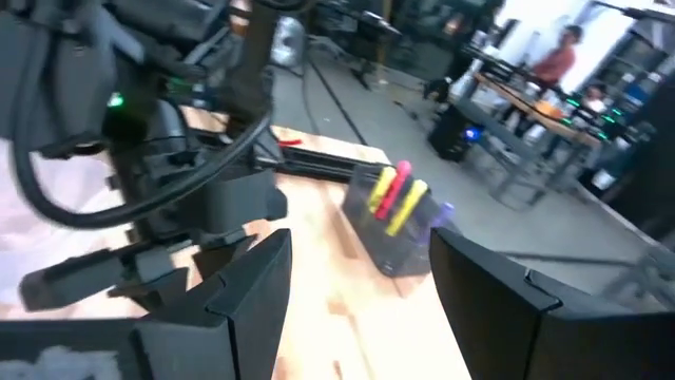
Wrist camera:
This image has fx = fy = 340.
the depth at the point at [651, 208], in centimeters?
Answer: The point at [651, 208] sits about 389.8 cm away.
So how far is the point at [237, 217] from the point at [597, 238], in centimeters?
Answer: Roughly 444.1 cm.
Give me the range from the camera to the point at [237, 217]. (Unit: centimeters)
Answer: Roughly 20.7 cm.
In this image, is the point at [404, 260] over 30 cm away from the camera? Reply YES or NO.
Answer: YES
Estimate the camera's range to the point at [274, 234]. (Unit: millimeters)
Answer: Close to 100 mm.
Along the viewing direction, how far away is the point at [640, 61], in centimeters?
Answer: The depth is 371.3 cm.
